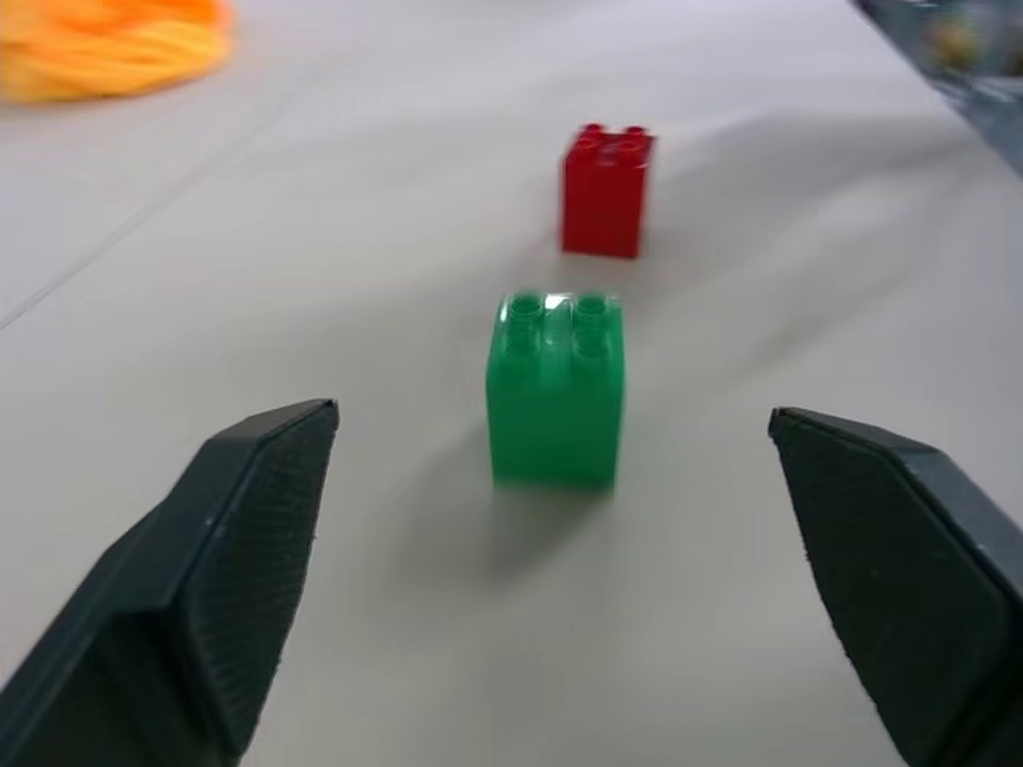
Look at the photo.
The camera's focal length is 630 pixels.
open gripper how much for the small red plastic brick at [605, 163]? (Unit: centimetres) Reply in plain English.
The small red plastic brick at [605, 163] has a width of 3.3 centimetres.

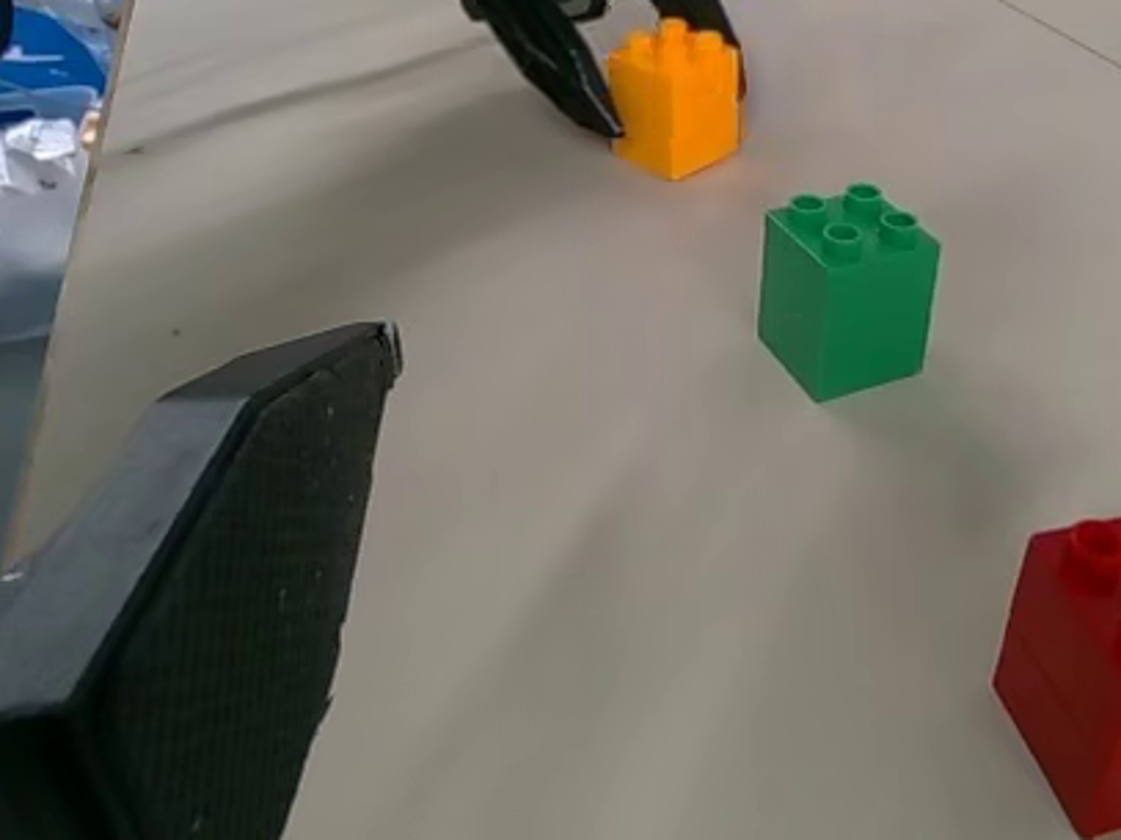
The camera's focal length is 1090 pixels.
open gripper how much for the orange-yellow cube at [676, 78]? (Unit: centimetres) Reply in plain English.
The orange-yellow cube at [676, 78] has a width of 4.1 centimetres.

